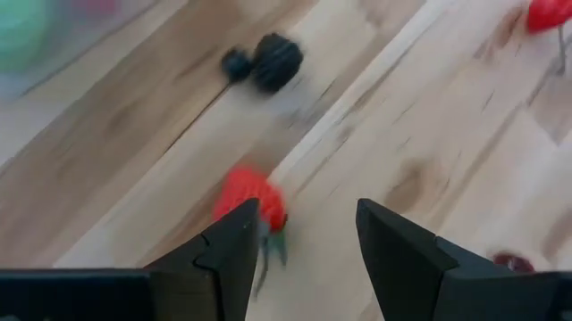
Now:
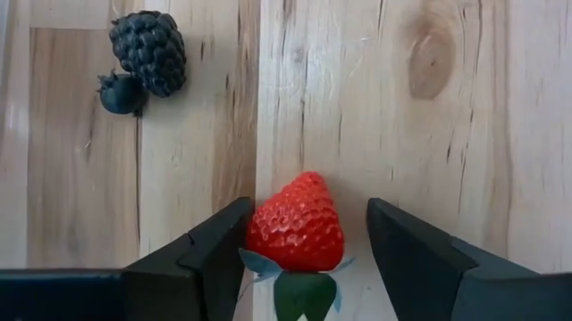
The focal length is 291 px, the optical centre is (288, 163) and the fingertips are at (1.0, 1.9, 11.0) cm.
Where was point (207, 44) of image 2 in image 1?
[303, 81]
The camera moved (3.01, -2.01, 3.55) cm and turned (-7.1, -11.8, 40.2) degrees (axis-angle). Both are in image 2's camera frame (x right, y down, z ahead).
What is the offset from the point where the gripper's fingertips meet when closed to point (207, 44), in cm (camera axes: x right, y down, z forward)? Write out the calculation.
Match in image 1: (303, 81)
Lens distortion: small
Corrected for the turn = (303, 81) rotated by (7.1, 11.8, -40.2) degrees = (288, 32)
Parallax in x = 288 - 207 = 81 px
Pixels from centre = 288 - 288 = 0 px
Depth = (focal length × move right - pixels from centre × move ahead) / parallax = (291 × 3.01 - 0 × 3.55) / 81 = (875.91 - 0) / 81 = 875.91 / 81 = 10.8 cm
Right of the camera = (x - centre x) × depth / focal length = (207 - 288) × 10.8 / 291 = -3.0 cm
Down from the camera = (y - centre y) × depth / focal length = (44 - 163) × 10.8 / 291 = -4.4 cm
Offset = (right, down, depth) - fingertips = (-3.0, -4.4, 10.8) - (1.0, 1.9, 11.0) = (-4.0, -6.3, -0.2) cm
Would the fingertips close on that exact spot? no
